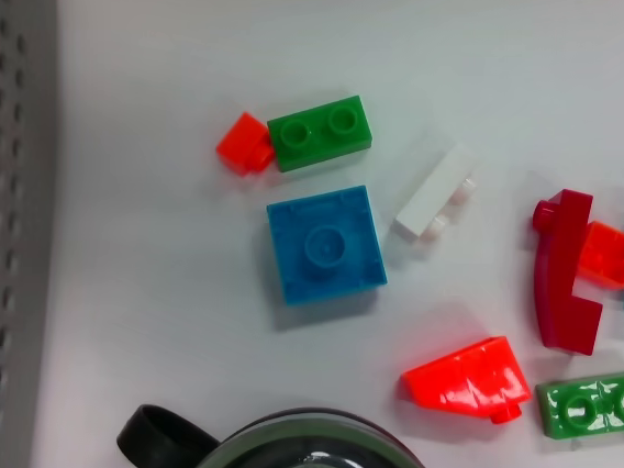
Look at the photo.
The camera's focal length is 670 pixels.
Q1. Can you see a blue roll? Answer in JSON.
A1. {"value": false}

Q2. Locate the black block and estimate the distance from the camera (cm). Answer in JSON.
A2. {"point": null, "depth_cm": null}

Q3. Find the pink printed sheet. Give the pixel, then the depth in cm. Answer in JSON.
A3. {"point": null, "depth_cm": null}

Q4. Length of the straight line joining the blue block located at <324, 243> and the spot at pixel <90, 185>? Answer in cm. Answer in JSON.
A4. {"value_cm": 8.2}

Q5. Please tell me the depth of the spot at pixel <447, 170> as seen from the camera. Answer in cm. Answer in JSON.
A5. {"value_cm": 20.9}

